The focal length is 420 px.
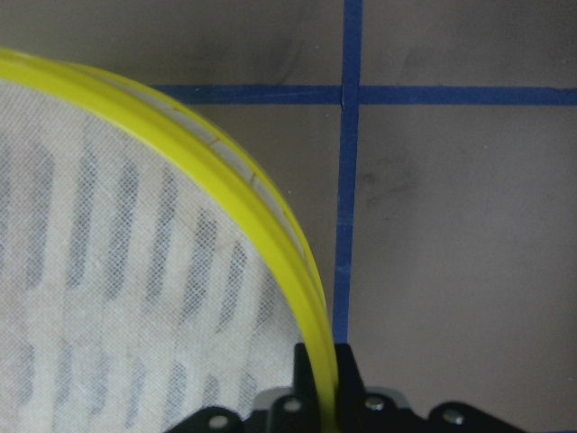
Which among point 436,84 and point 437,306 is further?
point 437,306

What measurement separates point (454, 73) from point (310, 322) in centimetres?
18.0

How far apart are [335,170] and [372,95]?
0.047 m

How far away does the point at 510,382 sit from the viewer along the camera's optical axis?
28.8 centimetres

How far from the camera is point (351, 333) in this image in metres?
0.271

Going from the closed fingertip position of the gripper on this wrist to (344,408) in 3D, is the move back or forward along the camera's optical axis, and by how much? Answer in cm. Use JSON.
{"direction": "back", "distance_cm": 4.4}

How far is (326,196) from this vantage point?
246 mm

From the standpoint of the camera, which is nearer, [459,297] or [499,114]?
[499,114]

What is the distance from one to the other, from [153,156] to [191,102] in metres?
0.105

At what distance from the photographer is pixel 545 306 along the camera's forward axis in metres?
0.275

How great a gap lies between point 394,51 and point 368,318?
16.2cm

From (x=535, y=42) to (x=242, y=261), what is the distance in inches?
8.18

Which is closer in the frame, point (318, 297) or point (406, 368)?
point (318, 297)

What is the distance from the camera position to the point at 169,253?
5.63 inches

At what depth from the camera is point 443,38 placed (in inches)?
8.95

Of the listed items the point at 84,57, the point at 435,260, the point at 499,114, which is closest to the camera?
the point at 84,57

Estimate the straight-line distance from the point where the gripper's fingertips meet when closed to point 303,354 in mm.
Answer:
19

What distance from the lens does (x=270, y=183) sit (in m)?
0.131

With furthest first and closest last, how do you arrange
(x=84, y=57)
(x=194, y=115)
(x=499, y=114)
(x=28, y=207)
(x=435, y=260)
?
(x=435, y=260) → (x=499, y=114) → (x=84, y=57) → (x=28, y=207) → (x=194, y=115)

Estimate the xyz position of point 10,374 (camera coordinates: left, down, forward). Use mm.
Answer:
(106, 60, 155)

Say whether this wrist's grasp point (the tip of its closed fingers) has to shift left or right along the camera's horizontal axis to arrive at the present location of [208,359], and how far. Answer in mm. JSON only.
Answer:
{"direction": "left", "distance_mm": 42}

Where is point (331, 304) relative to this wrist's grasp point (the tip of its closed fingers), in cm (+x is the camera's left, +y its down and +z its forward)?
(-1.3, -0.2, 10.5)

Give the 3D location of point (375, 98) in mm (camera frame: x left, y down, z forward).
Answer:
(-46, -64, 233)

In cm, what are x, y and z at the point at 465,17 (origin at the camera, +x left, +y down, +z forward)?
(-9.3, -10.6, 22.5)

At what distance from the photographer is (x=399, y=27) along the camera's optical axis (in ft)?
0.737

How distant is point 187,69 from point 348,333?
0.186 m

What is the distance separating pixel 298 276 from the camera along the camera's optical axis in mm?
114
